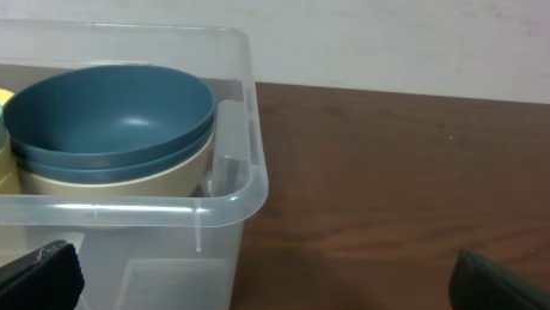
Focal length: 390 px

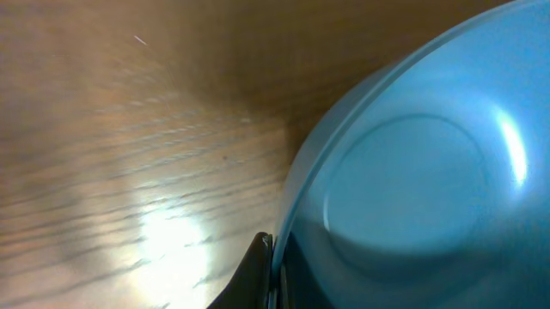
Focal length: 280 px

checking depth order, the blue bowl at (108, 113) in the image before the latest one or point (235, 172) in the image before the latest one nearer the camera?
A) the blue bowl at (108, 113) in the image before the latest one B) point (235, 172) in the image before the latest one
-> B)
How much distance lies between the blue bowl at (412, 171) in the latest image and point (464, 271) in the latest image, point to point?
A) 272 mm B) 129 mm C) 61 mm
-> C)
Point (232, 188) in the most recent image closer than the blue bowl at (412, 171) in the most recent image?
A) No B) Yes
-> A)
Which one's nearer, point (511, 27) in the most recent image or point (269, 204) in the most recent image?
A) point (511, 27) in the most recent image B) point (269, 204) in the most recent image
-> A)
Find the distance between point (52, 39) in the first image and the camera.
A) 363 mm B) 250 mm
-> A)
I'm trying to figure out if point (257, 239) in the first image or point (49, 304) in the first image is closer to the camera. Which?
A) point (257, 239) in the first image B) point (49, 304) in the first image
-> B)
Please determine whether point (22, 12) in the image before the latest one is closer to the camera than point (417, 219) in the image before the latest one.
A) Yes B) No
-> B)
